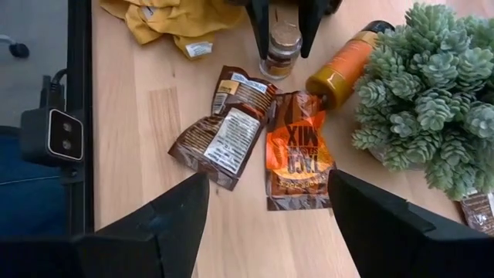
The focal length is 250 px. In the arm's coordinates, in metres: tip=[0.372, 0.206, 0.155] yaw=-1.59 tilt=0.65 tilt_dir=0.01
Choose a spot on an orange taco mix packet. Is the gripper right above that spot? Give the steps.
Orange taco mix packet: at (297, 150)
Spot straight below the gripper: (258, 201)
Offset right in the image ~ 0.042 m
Offset up in the image ~ 0.052 m
Image right, in the arm's axes = (cos(yaw), sin(yaw)) = (cos(-1.59), sin(-1.59)) = (-0.019, -1.000)
Image up, in the arm's axes = (-sin(yaw), cos(yaw)) = (1.000, -0.019)
Move = offset right * image right + offset up * image up = 0.042 * (-0.019, -1.000) + 0.052 * (1.000, -0.019) = (0.051, -0.043) m
Goal = tip + move = (0.372, 0.206) + (0.051, -0.043) = (0.423, 0.163) m
Distance to move = sqrt(0.051**2 + (-0.043)**2) = 0.067 m
Lined up (within 0.02 m)? 0.067 >= 0.02, so no
